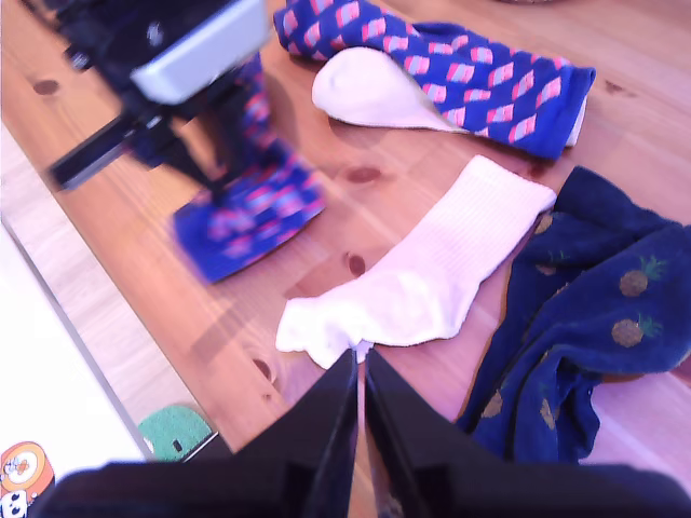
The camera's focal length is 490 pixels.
[request] Work out how far the surface at (586, 360) is from the camera's viewpoint. In cm, please. Just the number.
[reply] 25.5
[request] Work out how far the surface at (502, 198) is from the camera's viewpoint. In cm, please. Just the number.
[reply] 35.7
[request] Work out how far the surface at (614, 52) is from the camera's viewpoint. In cm, please. Just the number.
[reply] 43.4
[request] Work out how far the surface at (673, 62) is from the camera's viewpoint. In cm, please. Just the number.
[reply] 42.0
[request] Work out how far the surface at (666, 369) is from the camera's viewpoint. In cm, please. Just the number.
[reply] 25.9
[request] Work out how far the surface at (540, 426) is from the camera's viewpoint. In cm, please. Just the number.
[reply] 22.8
[request] Range to the surface at (442, 488) (cm)? Just the number.
[reply] 5.8
[request] Measure the straight-line distance from the surface at (502, 198) to the surface at (540, 426). In cm, please. Just the number.
[reply] 18.0
